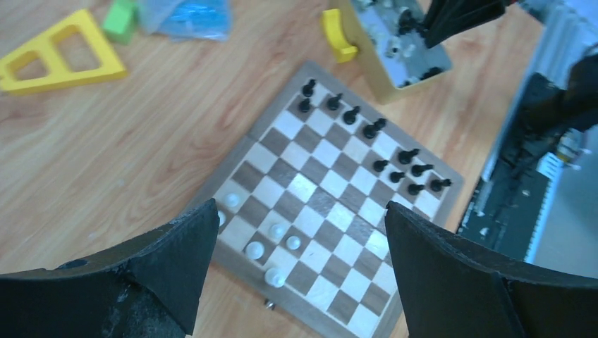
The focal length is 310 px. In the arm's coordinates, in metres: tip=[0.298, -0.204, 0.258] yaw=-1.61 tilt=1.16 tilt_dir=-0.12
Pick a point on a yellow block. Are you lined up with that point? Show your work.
Yellow block: pixel (40, 48)
Where the gripper would land if it went straight down: (266, 234)
Error right in the picture: about -0.273 m
Error up in the picture: about 0.207 m
Picture right, in the arm's axes = (cos(yaw), sin(yaw)) = (cos(-1.61), sin(-1.61)) = (-0.039, -0.999)
Picture up, in the arm's axes = (-sin(yaw), cos(yaw)) = (0.999, -0.039)
Move = error right * picture right + error up * picture up = -0.273 * (-0.039, -0.999) + 0.207 * (0.999, -0.039) = (0.217, 0.265) m
Target = tip + move = (0.298, -0.204) + (0.217, 0.265) = (0.515, 0.061) m
Distance to move = sqrt(0.217^2 + 0.265^2) = 0.343 m
Lined up (within 0.02 m)? 0.343 >= 0.02, so no
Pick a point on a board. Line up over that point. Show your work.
Board: pixel (300, 176)
Where the gripper would land if it went straight down: (266, 234)
Error right in the picture: about 0.040 m
Error up in the picture: about 0.073 m
Picture right, in the arm's axes = (cos(yaw), sin(yaw)) = (cos(-1.61), sin(-1.61)) = (-0.039, -0.999)
Picture up, in the arm's axes = (-sin(yaw), cos(yaw)) = (0.999, -0.039)
Move = error right * picture right + error up * picture up = 0.040 * (-0.039, -0.999) + 0.073 * (0.999, -0.039) = (0.071, -0.043) m
Target = tip + move = (0.298, -0.204) + (0.071, -0.043) = (0.369, -0.247) m
Distance to move = sqrt(0.071^2 + (-0.043)^2) = 0.083 m
Lined up before the move (within 0.02 m)? 0.083 >= 0.02, so no
